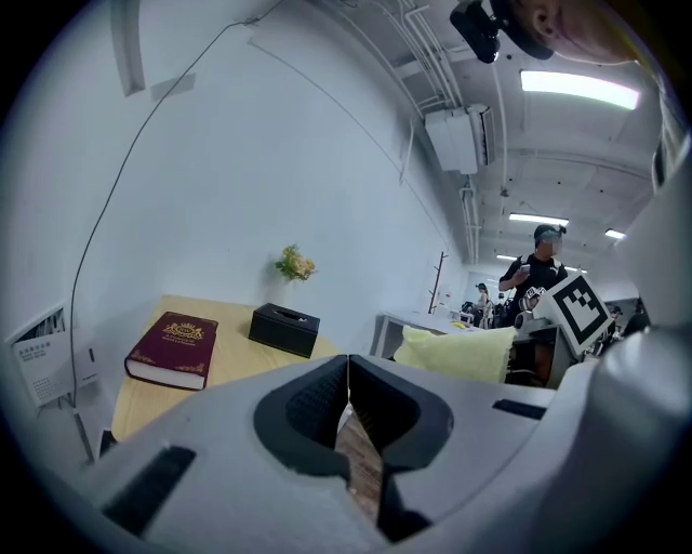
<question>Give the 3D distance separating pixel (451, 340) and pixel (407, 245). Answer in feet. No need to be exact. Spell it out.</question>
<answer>six feet</answer>
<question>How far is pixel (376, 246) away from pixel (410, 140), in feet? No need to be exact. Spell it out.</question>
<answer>five feet</answer>
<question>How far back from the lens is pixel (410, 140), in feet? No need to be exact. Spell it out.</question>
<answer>five feet</answer>
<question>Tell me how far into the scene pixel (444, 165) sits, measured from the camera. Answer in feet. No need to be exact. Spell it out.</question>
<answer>six feet</answer>
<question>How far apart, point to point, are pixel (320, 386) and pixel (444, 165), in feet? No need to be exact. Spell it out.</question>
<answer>ten feet</answer>
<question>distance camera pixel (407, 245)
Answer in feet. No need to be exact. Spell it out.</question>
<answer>six feet</answer>
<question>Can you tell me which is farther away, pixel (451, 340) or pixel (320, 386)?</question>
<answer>pixel (451, 340)</answer>
